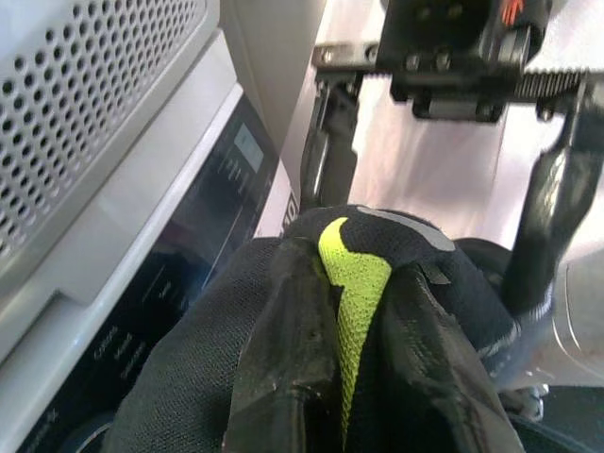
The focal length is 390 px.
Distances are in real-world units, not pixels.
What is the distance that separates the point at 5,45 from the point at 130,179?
0.10m

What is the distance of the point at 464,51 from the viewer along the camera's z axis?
0.11 metres

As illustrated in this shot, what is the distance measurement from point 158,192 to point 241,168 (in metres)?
0.09

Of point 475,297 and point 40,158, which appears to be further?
point 40,158

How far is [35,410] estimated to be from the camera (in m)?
0.19

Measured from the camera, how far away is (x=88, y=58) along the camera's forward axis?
161mm

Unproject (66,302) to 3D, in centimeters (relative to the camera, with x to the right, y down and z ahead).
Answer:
(-12.6, 4.1, 20.0)

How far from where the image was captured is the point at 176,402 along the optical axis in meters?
0.09

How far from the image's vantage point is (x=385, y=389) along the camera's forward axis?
2.44 inches

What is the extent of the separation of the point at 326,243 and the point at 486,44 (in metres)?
0.08

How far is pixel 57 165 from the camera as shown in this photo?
0.545 ft

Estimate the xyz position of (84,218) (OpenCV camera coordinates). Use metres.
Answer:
(-0.114, -0.003, 0.197)

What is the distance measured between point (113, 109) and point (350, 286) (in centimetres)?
17.0

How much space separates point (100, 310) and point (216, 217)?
0.11 meters

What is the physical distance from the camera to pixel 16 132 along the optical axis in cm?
14.0

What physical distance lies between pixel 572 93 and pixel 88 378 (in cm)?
26.1

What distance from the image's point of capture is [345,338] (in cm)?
6.8

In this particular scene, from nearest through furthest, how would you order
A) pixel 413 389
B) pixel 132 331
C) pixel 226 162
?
pixel 413 389 < pixel 132 331 < pixel 226 162

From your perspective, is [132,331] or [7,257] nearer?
[7,257]

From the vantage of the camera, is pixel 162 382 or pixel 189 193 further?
pixel 189 193

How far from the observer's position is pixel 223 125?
1.000ft

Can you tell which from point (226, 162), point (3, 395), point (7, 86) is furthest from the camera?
point (226, 162)

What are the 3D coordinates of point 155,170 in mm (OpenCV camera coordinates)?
(-95, -34, 241)
